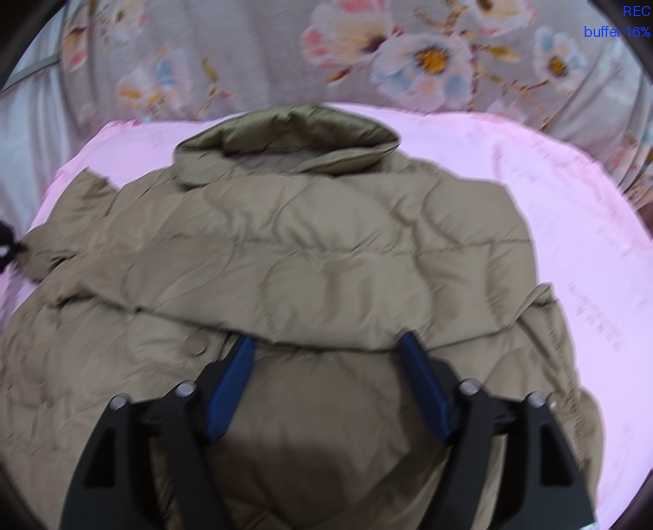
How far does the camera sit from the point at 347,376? Approx. 10.4 cm.
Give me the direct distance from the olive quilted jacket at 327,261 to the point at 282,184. Approx. 8.8 cm.
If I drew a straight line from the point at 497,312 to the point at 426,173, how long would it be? Approx. 17.1 cm.
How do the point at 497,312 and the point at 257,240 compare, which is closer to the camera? The point at 497,312.
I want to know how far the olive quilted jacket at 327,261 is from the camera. Approx. 14.2 cm.
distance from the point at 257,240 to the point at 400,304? Approx. 10.0 cm.
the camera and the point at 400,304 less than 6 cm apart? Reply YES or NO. NO.
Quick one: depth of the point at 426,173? Approx. 23.1 cm.
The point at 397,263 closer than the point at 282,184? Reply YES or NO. YES.
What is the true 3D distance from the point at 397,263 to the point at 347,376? Approx. 6.8 cm.
